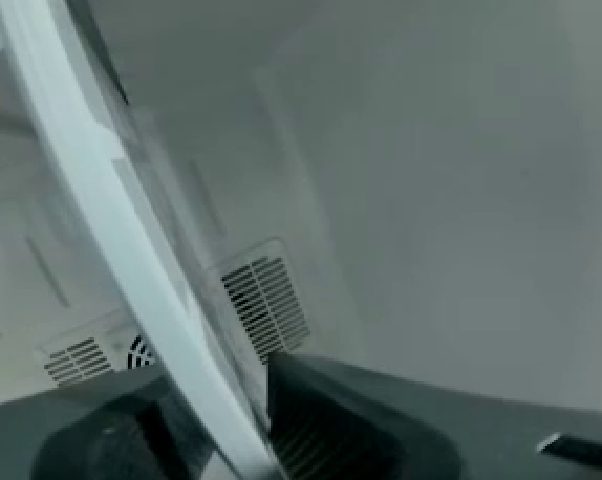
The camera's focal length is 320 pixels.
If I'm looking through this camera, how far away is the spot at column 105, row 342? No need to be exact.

around 19 cm

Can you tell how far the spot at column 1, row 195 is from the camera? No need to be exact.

around 14 cm

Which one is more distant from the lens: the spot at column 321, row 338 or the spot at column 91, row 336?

the spot at column 321, row 338

